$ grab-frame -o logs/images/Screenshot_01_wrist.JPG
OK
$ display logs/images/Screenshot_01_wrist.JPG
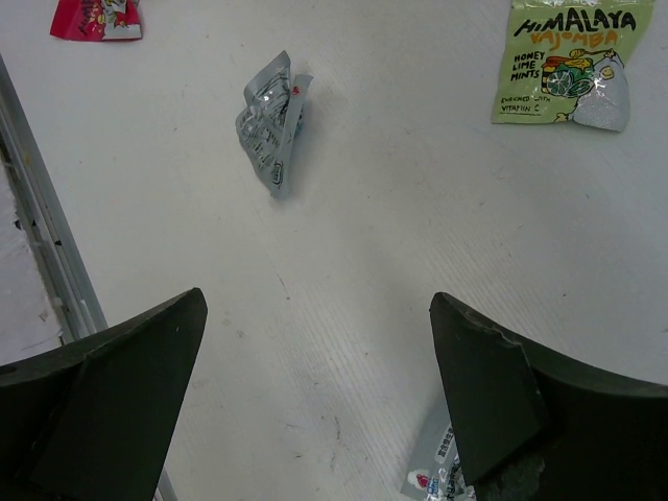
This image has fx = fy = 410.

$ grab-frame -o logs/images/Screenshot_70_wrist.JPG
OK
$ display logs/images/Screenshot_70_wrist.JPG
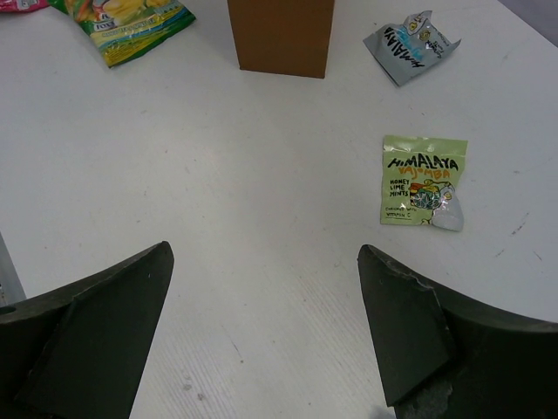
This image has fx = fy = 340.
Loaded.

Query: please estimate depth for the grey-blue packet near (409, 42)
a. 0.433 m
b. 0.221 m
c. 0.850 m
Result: a
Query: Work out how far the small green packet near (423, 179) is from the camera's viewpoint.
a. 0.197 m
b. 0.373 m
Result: b
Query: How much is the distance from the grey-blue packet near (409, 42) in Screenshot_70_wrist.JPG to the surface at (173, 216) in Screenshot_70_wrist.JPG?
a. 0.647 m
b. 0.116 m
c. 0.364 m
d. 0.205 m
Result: c
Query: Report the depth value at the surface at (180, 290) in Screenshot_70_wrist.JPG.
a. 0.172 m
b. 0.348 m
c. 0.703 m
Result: b
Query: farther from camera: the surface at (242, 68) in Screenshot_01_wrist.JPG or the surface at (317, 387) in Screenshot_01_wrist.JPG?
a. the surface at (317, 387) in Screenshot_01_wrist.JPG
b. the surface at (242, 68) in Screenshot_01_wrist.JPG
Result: b
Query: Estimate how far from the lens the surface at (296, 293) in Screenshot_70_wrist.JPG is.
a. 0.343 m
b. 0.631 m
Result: a
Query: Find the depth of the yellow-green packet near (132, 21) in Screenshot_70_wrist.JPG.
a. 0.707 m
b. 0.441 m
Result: b
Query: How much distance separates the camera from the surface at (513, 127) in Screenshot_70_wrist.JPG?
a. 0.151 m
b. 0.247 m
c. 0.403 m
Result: c
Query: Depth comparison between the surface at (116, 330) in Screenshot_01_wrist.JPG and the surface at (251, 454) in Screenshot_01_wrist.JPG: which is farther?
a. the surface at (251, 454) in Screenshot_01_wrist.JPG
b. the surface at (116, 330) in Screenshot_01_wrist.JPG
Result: a
